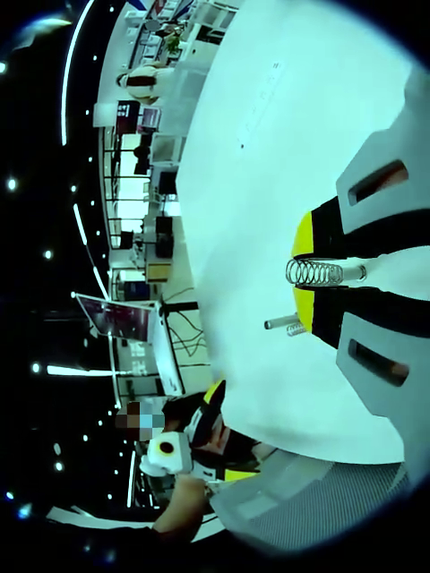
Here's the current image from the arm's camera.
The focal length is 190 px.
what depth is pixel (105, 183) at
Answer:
461.0 cm
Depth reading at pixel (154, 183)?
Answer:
432.8 cm
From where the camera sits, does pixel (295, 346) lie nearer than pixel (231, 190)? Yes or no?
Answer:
yes
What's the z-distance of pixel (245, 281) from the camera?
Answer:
36.8 cm
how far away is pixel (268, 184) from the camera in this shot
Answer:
27.9 cm
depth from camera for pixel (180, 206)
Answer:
91.2 cm
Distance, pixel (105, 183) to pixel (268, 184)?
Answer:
608.4 cm
